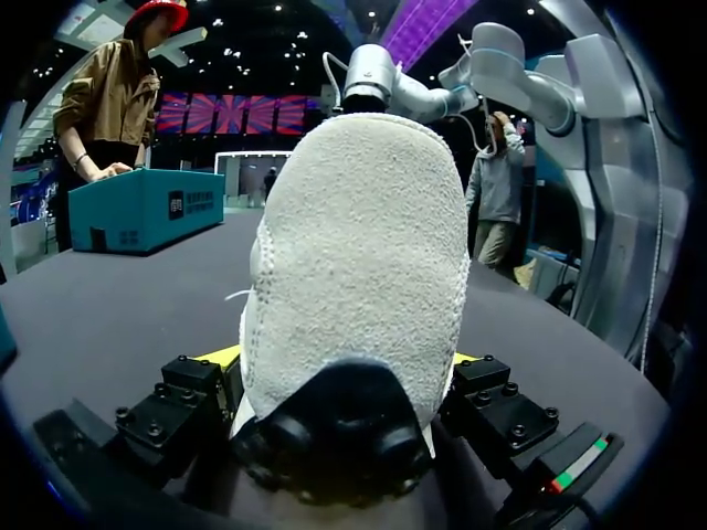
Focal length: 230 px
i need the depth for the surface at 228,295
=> 21.3 centimeters from the camera.
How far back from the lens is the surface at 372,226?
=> Somewhere near 5.6 centimeters.
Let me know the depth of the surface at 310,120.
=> Around 500.8 centimeters.
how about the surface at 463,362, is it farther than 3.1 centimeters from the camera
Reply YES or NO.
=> YES.
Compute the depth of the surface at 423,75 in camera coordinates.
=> Around 338.8 centimeters.
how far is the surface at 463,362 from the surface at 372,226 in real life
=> Approximately 6.3 centimeters.
